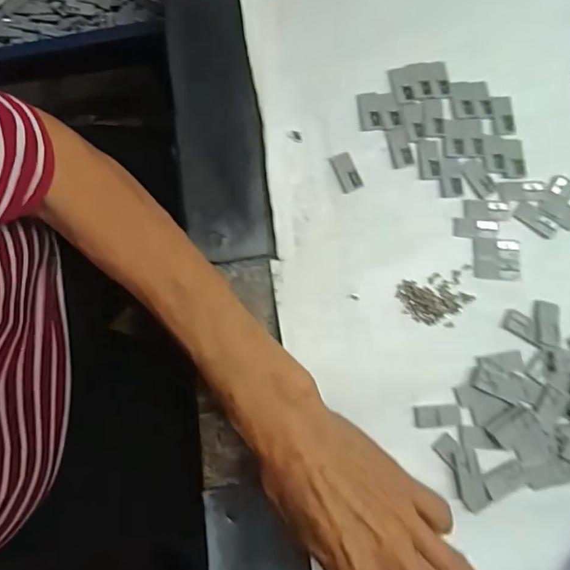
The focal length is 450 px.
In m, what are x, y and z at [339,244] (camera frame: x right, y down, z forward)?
(0.034, -0.031, 0.318)

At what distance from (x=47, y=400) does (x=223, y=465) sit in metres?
0.12

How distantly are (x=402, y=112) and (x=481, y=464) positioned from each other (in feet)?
0.77

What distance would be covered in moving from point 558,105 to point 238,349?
0.949 feet

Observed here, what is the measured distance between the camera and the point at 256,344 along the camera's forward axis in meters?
0.26

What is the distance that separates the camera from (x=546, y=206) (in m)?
0.34

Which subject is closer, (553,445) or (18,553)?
(553,445)

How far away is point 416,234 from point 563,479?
0.565ft

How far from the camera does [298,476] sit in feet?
0.82

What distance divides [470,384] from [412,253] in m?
0.09

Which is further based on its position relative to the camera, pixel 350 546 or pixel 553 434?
pixel 553 434

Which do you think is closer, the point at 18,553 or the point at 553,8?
the point at 553,8

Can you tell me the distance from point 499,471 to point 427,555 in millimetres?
90

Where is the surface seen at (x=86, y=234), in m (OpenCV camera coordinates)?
(-0.110, -0.028, 0.236)

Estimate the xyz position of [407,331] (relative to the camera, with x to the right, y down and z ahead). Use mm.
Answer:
(76, 25, 319)

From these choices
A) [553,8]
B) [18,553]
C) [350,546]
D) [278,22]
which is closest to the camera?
[350,546]

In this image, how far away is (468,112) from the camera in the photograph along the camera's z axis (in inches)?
12.90

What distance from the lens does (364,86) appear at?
1.048 ft

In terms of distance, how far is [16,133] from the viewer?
0.20 m

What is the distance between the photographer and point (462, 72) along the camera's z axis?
32.8 cm

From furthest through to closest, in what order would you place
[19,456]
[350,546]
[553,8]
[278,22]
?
[553,8]
[278,22]
[19,456]
[350,546]

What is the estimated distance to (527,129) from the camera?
0.33 metres

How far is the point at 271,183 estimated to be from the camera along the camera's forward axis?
308 millimetres
